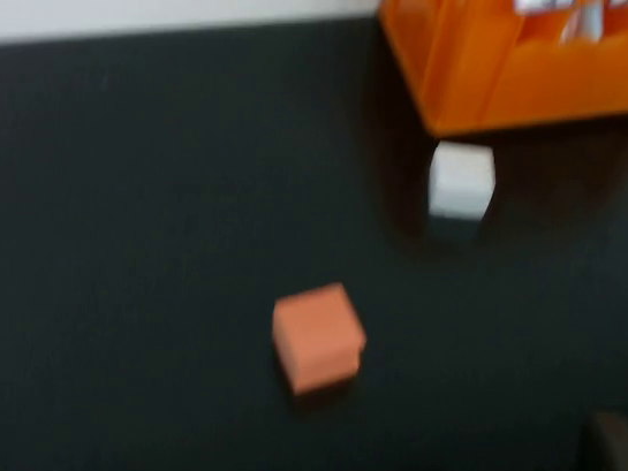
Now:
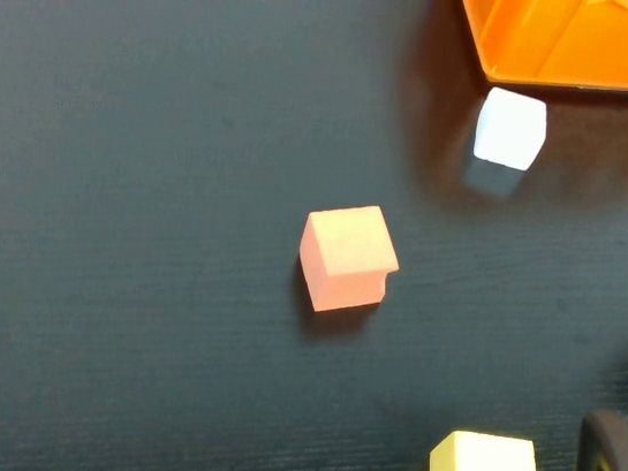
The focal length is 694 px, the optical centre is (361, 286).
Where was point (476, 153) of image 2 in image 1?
[431, 212]
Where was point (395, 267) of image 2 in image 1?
[362, 342]
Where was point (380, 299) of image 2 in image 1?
[355, 372]
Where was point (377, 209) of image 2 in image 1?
[340, 286]
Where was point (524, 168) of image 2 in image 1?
[480, 217]
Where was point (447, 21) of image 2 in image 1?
[391, 82]
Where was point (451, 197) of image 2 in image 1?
[413, 256]
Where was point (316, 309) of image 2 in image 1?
[296, 389]
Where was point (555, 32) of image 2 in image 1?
[491, 83]
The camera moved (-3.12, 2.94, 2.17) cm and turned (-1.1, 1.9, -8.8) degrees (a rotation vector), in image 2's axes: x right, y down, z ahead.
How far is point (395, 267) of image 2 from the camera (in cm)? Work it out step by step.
Same point in image 1: (362, 342)
Lens distortion: small
With the camera's turn undone = (362, 342) rotated by (1.1, -1.9, 8.8) degrees = (332, 326)
Disparity in x = 332 − 395 = -63 px
Pixels from centre = 332 − 361 = -29 px
Depth = (focal length × move right − pixels from centre × move ahead) ÷ disparity = (694 × (-3.12) − (-29) × 2.17) ÷ (-63) = (-2165.28 − (-62.93)) ÷ (-63) = -2102.35 ÷ (-63) = 33.4 cm
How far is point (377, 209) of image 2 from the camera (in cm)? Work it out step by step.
Same point in image 1: (340, 286)
Lens distortion: small
With the camera's turn undone = (340, 286) rotated by (1.1, -1.9, 8.8) degrees = (318, 268)
Disparity in x = 318 − 377 = -59 px
Pixels from centre = 318 − 361 = -43 px
Depth = (focal length × move right − pixels from centre × move ahead) ÷ disparity = (694 × (-3.12) − (-43) × 2.17) ÷ (-59) = (-2165.28 − (-93.31)) ÷ (-59) = -2071.97 ÷ (-59) = 35.1 cm
